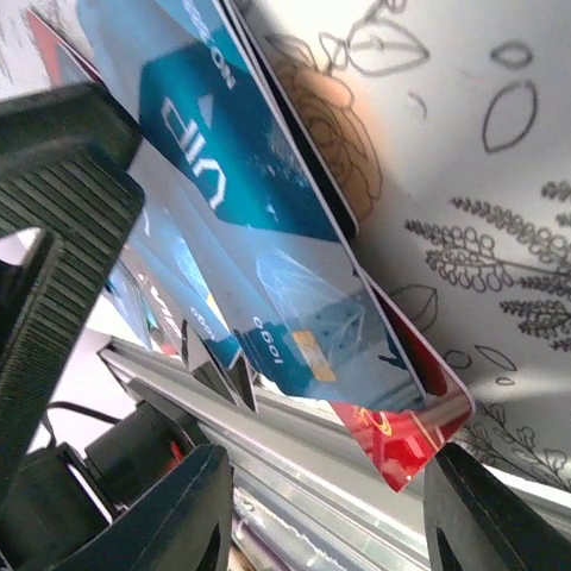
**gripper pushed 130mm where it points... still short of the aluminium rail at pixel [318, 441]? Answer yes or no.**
no

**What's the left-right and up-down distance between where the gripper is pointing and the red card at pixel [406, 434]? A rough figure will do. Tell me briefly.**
Adjust 13mm to the right and 8mm up.

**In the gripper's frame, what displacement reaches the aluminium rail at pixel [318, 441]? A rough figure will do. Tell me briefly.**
Move 6mm to the left, 59mm down and 74mm forward.

